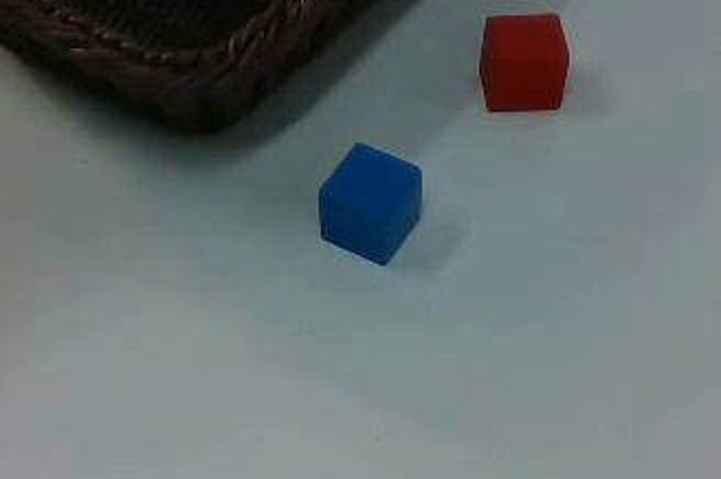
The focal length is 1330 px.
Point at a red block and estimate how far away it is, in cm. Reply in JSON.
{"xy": [526, 47], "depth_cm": 53.7}
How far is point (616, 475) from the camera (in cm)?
43.7
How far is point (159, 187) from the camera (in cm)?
53.3
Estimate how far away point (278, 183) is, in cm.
53.1
